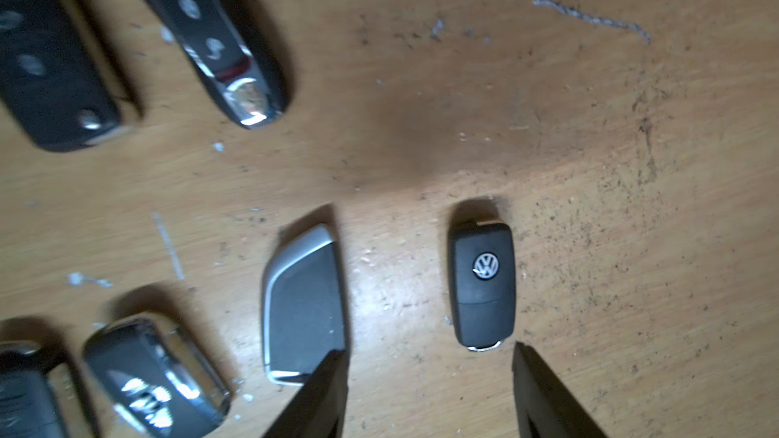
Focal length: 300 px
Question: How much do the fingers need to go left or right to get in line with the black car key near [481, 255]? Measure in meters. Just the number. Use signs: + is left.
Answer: -0.027

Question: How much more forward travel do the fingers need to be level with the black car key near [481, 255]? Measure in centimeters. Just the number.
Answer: 5.3

